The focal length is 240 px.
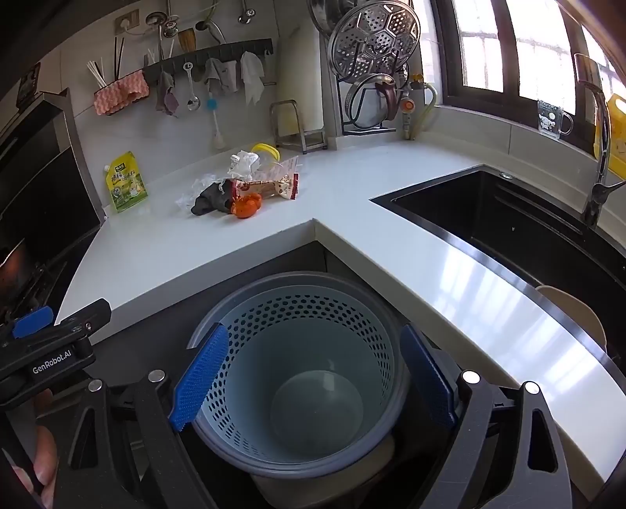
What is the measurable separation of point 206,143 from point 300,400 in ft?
2.59

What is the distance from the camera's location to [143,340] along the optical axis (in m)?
0.28

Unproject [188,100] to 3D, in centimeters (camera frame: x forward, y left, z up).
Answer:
(55.0, 39.9, 52.9)

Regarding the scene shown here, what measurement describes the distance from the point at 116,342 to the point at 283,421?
0.33 metres

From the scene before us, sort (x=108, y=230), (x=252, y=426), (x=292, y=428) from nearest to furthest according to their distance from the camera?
1. (x=252, y=426)
2. (x=292, y=428)
3. (x=108, y=230)

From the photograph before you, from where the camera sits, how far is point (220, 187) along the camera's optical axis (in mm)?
400

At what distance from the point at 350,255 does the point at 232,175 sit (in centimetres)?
26.9

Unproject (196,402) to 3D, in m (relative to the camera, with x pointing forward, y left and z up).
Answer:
(0.073, 0.045, -0.051)

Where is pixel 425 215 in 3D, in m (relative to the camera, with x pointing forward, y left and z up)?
(0.400, -0.204, 0.095)

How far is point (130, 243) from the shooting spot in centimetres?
37.1

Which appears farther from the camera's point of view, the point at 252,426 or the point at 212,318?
the point at 252,426

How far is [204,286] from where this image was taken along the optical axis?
294mm

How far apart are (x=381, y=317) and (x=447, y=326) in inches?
4.16

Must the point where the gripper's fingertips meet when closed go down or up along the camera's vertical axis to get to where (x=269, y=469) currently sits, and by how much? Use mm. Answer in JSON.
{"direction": "down", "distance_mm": 140}

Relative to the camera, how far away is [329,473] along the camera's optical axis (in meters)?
0.15

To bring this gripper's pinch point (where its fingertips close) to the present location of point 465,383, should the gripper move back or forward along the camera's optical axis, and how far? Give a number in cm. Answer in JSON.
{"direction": "back", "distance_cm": 6.4}

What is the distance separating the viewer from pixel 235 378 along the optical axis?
341mm

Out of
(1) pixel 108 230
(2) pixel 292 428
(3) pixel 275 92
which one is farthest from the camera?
(3) pixel 275 92

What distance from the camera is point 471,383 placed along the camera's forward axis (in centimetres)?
6.4

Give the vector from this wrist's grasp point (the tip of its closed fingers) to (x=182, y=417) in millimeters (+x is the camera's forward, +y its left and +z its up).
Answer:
(-70, 44, -13)

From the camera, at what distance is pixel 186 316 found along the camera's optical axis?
30.3cm

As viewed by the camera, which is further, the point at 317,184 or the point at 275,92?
the point at 275,92

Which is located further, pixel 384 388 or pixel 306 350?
pixel 306 350

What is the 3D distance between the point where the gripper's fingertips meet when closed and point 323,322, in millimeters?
256

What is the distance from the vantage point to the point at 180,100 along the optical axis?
53.6cm

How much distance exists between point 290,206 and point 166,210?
12.70 inches

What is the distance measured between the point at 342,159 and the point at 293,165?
17.6 centimetres
